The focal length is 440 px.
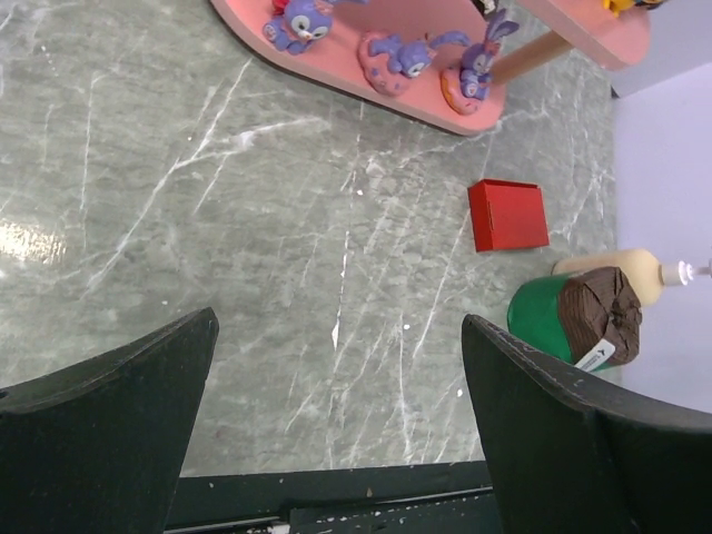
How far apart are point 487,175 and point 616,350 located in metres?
0.26

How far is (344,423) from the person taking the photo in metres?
0.39

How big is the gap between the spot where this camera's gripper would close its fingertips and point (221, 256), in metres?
0.21

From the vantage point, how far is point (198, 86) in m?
0.34

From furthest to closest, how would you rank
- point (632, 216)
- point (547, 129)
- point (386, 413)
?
point (632, 216) → point (547, 129) → point (386, 413)

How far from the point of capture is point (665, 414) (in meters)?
0.07

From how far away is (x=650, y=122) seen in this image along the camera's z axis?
83.2 centimetres

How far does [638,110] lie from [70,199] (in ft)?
3.21

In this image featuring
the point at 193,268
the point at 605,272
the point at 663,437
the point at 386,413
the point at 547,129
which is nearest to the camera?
the point at 663,437

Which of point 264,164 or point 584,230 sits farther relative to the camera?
point 584,230

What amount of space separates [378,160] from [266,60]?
5.60 inches

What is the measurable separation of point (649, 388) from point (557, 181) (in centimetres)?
39.7

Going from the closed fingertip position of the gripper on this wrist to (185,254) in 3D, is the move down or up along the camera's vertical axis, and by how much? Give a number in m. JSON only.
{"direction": "up", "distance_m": 0.029}

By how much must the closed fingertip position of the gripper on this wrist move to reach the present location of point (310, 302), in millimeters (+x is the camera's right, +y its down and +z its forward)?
(-32, 10, 230)

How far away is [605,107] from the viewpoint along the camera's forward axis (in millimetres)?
832

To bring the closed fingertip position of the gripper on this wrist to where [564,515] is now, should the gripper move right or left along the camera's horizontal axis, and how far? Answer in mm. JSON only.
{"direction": "right", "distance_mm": 44}

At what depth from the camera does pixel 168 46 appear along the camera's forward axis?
0.33m

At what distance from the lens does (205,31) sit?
1.148 ft

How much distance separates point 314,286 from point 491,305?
0.835 feet

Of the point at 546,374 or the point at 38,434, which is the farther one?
the point at 546,374

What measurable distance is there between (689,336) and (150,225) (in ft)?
2.68

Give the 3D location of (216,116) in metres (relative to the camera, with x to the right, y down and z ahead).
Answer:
(-0.110, -0.123, 0.347)

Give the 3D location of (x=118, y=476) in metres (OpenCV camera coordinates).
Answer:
(-0.049, 0.043, 0.090)

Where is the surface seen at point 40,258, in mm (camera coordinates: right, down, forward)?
(-194, -7, 266)

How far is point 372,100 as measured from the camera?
0.43 metres

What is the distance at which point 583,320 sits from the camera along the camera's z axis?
0.46 metres

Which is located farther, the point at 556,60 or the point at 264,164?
the point at 556,60
